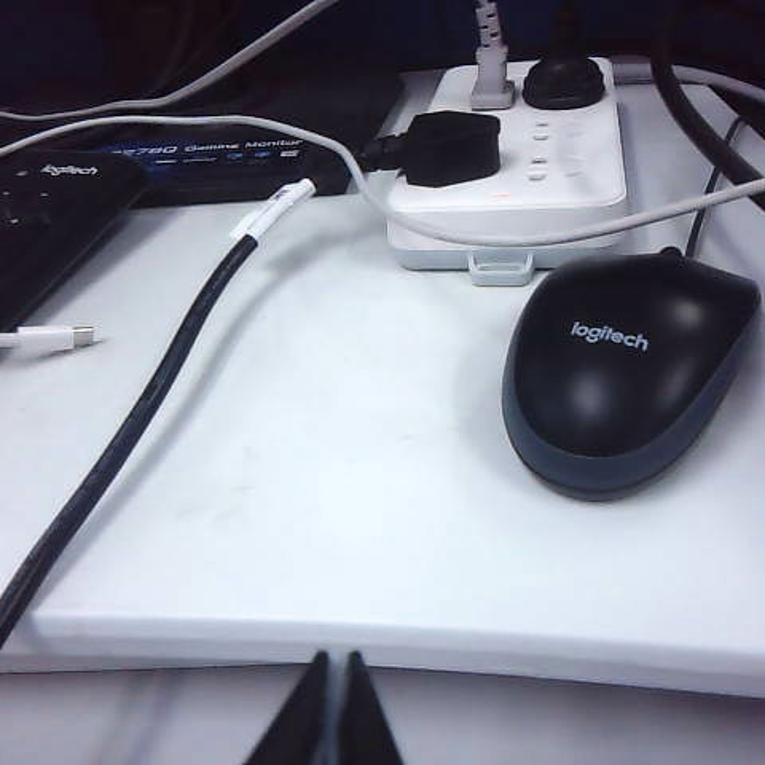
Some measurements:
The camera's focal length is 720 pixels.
By how much, and which way, is the black mouse at [627, 375] off to the side of the gripper?

Right by 6.4 cm

Estimate depth: the black mouse at [627, 375].

18.7 cm

How close are the fingertips to the small white plug at [50, 335], distance-wise?

21.4 cm

